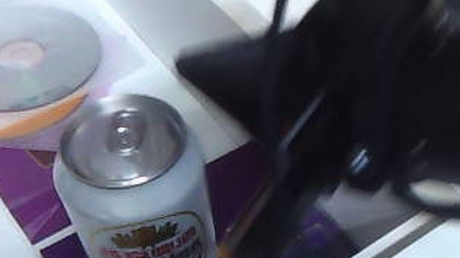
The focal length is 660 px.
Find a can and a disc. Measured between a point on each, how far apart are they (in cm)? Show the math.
Can: pixel (131, 179), depth ≈ 28.5 cm
Disc: pixel (18, 58), depth ≈ 50.6 cm
Gap across the image ≈ 17.4 cm
Depth gap = 50.6 - 28.5 = 22.1 cm
Straight-line distance = sqrt(gap across the image^2 + depth gap^2) = sqrt(17.4^2 + 22.1^2) = 28.1 cm
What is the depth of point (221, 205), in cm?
43.6
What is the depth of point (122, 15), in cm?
54.6
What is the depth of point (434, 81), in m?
0.214
